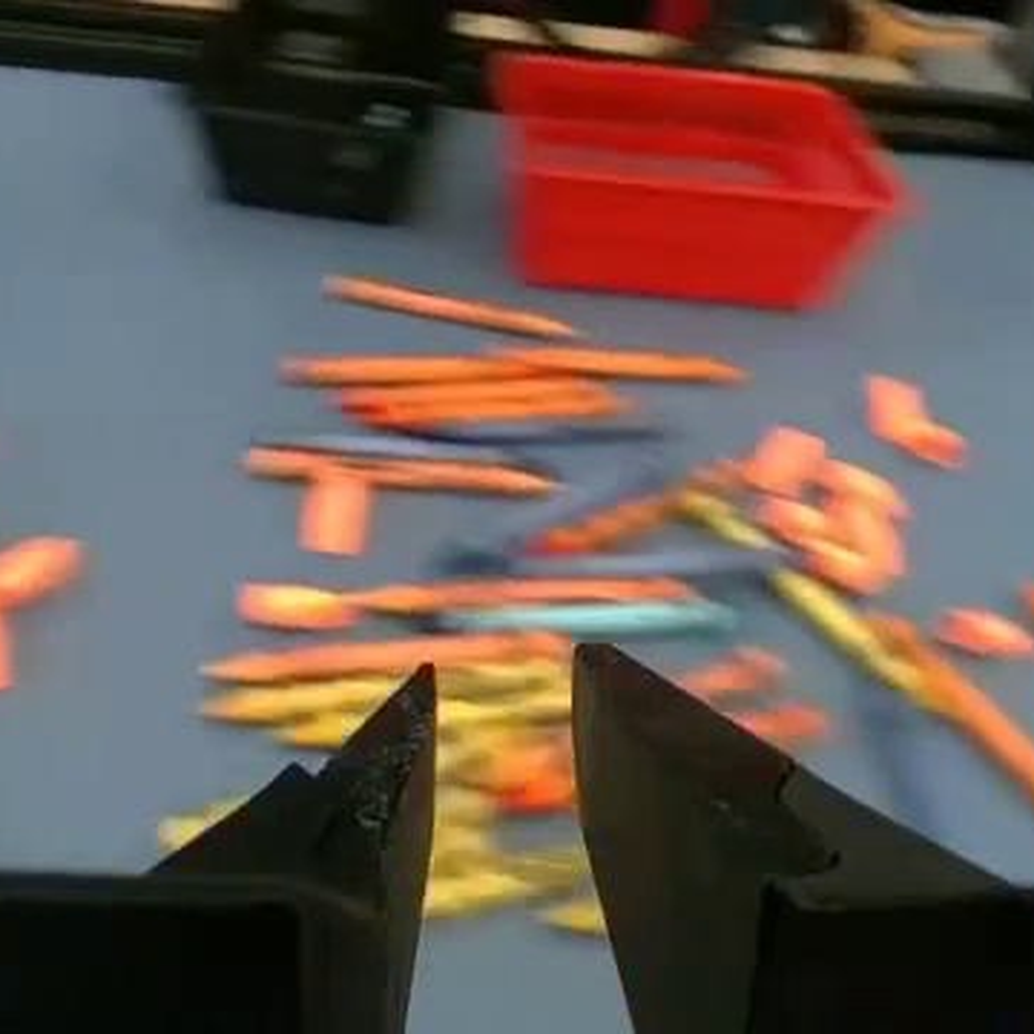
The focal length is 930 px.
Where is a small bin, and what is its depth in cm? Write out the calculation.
Position in the image: (710, 191)
Edges: (512, 167), (904, 204)
Size in pixels = √((904 − 512)² + (204 − 167)²) = 394 px
Physical size ≈ 15.0 cm
Distance = focal length × physical size / size in pixels = 930 × 15.0 / 394 = 35.4 cm
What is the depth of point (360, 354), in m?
0.345
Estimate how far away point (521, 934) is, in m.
0.202
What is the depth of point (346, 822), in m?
0.064
